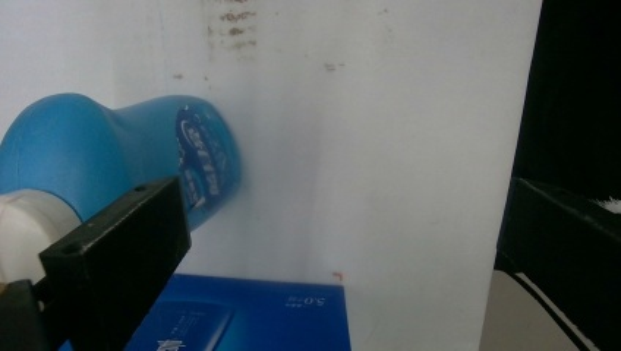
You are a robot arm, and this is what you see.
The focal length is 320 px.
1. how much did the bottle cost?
i can't tell the price of the bottle from a photo.
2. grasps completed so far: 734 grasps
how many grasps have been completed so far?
734 grasps
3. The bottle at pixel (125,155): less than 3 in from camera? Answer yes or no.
No
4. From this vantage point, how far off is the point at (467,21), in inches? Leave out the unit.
10
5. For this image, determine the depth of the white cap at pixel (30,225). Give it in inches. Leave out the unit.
4
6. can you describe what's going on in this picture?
a bottle with a cap is lying on a pale, slightly stained surface, with a flat printed box near the bottom edge. dark gripper fingers reach in from the left and right sides.
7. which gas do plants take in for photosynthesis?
carbon dioxide
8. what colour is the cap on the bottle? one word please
white
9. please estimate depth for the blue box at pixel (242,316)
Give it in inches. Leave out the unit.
10
